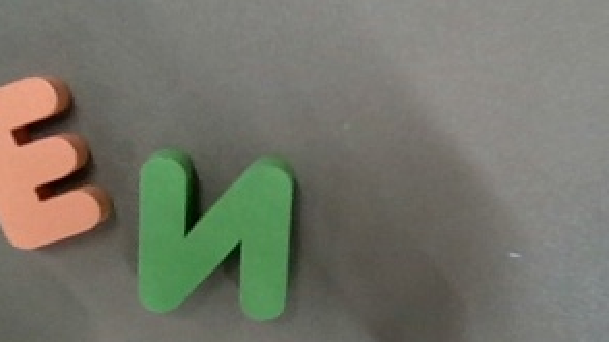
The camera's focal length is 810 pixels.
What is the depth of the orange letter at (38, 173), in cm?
15.9
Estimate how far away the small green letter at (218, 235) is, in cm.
15.8
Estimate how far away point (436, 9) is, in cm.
15.7
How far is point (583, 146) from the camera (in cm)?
16.2
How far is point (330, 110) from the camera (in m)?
0.161
